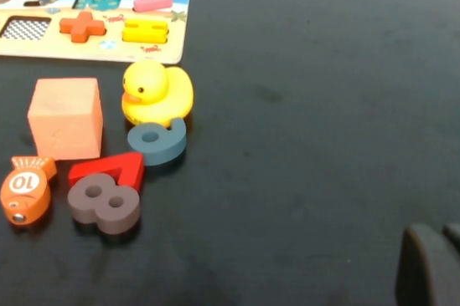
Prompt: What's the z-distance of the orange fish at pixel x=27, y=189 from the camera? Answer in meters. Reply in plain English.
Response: The orange fish at pixel x=27, y=189 lies at roughly 0.274 meters from the camera.

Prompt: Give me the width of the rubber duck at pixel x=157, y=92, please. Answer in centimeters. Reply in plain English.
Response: Width-wise, the rubber duck at pixel x=157, y=92 comes in at 4.6 centimeters.

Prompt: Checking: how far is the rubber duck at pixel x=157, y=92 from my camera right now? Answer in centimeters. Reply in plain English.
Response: From where the picture was taken, the rubber duck at pixel x=157, y=92 is about 31.8 centimeters away.

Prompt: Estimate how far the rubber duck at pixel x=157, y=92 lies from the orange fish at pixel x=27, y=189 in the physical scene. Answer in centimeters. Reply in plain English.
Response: The direct distance between the orange fish at pixel x=27, y=189 and the rubber duck at pixel x=157, y=92 works out to 9.5 centimeters.

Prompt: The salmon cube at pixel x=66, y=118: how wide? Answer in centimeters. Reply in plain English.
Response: The real width of the salmon cube at pixel x=66, y=118 is roughly 4.5 centimeters.

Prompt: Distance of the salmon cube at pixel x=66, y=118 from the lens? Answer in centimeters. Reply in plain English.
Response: The salmon cube at pixel x=66, y=118 sits 29.0 centimeters from the camera.

